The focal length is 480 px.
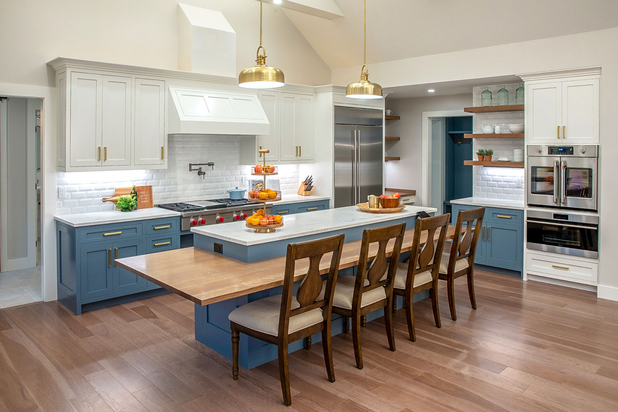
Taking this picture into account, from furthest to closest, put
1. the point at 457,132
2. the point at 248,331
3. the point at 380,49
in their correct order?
1. the point at 457,132
2. the point at 380,49
3. the point at 248,331

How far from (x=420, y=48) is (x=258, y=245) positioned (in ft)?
14.8

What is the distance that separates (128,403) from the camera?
311cm

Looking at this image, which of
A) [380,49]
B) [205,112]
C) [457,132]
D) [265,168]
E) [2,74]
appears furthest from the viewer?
[457,132]

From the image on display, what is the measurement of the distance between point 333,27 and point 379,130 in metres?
1.80

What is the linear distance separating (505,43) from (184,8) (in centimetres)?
407

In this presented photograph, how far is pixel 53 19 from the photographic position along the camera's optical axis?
16.8 feet

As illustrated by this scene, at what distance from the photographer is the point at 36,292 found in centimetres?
554

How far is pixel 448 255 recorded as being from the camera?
16.0 ft

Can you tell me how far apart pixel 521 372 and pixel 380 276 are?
1.24m

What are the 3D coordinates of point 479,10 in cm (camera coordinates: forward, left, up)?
(576, -205, 235)

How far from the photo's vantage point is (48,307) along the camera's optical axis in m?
5.07

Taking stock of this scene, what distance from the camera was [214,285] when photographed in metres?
2.97

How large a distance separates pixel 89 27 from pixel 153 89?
943 millimetres

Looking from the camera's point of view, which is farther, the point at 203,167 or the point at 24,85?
the point at 203,167

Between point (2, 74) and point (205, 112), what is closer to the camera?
point (2, 74)

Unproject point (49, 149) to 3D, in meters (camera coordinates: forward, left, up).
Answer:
(5.18, 2.80, 0.61)

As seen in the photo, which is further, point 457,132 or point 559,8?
point 457,132

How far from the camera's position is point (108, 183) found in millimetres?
5617

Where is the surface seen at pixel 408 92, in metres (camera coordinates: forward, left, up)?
(7.87, -1.63, 1.87)

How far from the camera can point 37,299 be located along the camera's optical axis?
532cm

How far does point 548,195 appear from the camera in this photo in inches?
231

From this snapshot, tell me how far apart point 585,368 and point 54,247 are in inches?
207
